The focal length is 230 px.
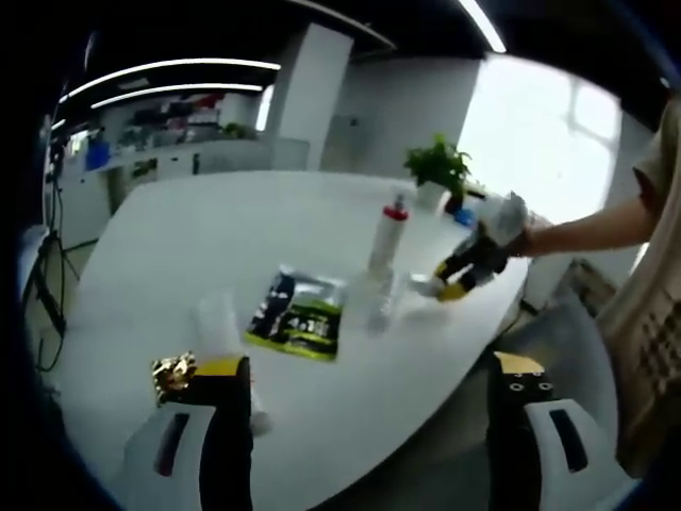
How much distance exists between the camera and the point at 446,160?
37.94 inches

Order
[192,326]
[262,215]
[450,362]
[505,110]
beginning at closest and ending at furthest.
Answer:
[192,326], [450,362], [262,215], [505,110]

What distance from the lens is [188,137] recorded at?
110.09 inches

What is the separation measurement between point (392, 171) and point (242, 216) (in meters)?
2.601

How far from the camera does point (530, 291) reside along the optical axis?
5.668ft

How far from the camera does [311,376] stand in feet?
0.723

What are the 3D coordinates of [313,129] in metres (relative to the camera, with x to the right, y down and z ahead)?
(-0.624, -1.682, 2.478)

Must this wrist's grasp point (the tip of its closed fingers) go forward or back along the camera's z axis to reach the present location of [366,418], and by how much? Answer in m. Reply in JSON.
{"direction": "forward", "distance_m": 0.065}

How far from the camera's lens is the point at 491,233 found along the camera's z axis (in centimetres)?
28.3

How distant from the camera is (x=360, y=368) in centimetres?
24.4

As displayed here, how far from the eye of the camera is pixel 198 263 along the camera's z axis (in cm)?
32.0

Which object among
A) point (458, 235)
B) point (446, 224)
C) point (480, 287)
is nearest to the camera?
point (480, 287)

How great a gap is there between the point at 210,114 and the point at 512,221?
609.5 centimetres

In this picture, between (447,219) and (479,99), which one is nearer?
(447,219)

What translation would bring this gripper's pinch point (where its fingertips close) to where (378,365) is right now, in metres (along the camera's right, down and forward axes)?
(0.022, 0.075, 0.129)

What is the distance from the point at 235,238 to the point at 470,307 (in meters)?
0.497

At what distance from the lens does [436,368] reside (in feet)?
0.866

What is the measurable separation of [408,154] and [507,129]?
162.3cm

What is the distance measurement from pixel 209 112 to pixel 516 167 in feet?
19.812

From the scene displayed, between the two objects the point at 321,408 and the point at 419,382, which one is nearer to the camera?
the point at 321,408

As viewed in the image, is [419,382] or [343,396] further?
[419,382]

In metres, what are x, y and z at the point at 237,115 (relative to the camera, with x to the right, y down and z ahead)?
(-3.031, -3.553, 4.021)

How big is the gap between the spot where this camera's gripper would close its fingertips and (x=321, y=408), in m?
0.123

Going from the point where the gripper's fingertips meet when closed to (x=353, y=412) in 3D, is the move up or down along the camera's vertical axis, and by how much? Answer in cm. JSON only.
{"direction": "down", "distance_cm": 10.3}

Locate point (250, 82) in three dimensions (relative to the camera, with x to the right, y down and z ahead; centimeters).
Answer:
(-263.8, -422.1, 356.6)

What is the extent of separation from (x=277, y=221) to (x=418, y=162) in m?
0.783

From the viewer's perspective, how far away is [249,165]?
3.549 ft
